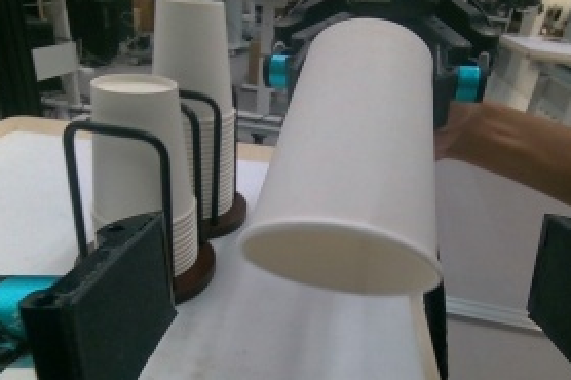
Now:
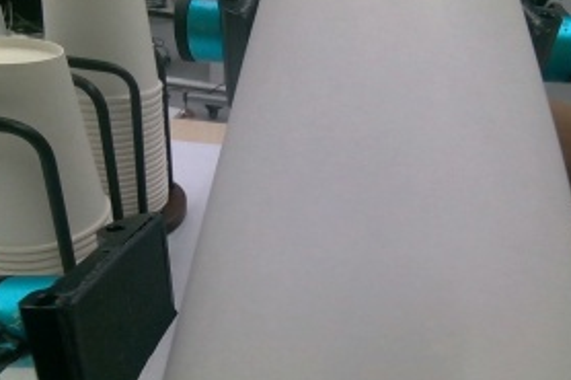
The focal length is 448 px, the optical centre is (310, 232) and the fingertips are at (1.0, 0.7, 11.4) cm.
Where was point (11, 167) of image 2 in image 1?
[138, 167]
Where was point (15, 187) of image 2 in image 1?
[138, 181]
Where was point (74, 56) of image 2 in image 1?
[175, 88]
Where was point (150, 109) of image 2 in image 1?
[226, 130]
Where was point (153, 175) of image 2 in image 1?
[224, 182]
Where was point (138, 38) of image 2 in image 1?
[221, 74]
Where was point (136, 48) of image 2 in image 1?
[219, 82]
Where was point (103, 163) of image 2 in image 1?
[193, 170]
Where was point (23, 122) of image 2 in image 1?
[151, 133]
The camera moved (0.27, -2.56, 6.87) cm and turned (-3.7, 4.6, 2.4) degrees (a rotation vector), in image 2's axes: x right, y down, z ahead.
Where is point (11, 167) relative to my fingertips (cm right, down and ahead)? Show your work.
Same point in image 1: (138, 167)
Lens distortion: small
Corrected for the turn = (138, 167) rotated by (3.7, -4.6, -2.4) degrees = (90, 143)
Disparity in x = 90 - 11 = 79 px
Pixels from centre = 90 - 310 = -220 px
Depth = (focal length * move right - pixels from centre * move ahead) / disparity = (448 * 0.27 - (-220) * 6.87) / 79 = (120.96 - (-1511.4)) / 79 = 1632.36 / 79 = 20.7 cm
Right of the camera ~ -14.0 cm
Down from the camera ~ -3.0 cm
Offset = (right, down, depth) - fingertips = (-14.0, -3.0, 20.7) - (1.0, 0.7, 11.4) = (-15.0, -3.7, 9.3) cm
Between the fingers? no
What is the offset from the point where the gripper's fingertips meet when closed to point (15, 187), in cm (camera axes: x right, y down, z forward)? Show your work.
Same point in image 1: (138, 181)
Lens distortion: small
Corrected for the turn = (138, 181) rotated by (3.7, -4.6, -2.4) degrees = (91, 157)
Disparity in x = 91 - 15 = 76 px
Pixels from centre = 91 - 310 = -219 px
Depth = (focal length * move right - pixels from centre * move ahead) / disparity = (448 * 0.27 - (-219) * 6.87) / 76 = (120.96 - (-1504.53)) / 76 = 1625.49 / 76 = 21.4 cm
Right of the camera ~ -14.3 cm
Down from the camera ~ -2.1 cm
Offset = (right, down, depth) - fingertips = (-14.3, -2.1, 21.4) - (1.0, 0.7, 11.4) = (-15.3, -2.8, 10.0) cm
Between the fingers? no
